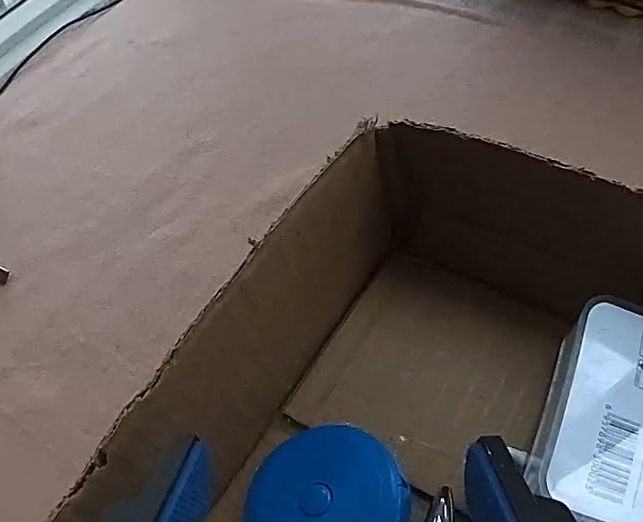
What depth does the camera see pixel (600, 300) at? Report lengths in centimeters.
15.1 cm.
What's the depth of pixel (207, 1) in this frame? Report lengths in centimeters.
40.8 cm.
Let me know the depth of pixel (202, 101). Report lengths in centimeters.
31.5 cm.
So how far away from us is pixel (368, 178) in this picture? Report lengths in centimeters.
18.3 cm.
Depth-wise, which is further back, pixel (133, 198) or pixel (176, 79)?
Pixel (176, 79).
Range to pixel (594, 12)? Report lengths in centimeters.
32.0 cm.
